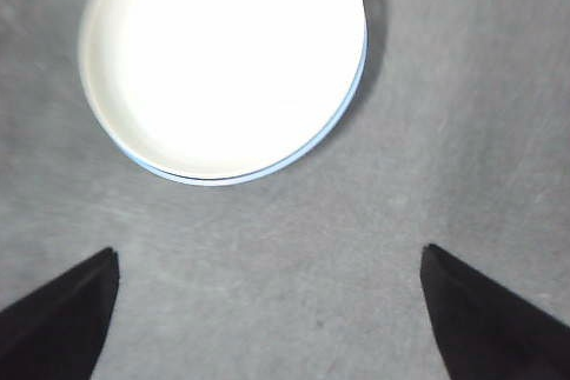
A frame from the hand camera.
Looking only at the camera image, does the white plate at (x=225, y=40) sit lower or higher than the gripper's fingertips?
Higher.
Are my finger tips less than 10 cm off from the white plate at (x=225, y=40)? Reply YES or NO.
NO.
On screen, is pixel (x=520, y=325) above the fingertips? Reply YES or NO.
NO.
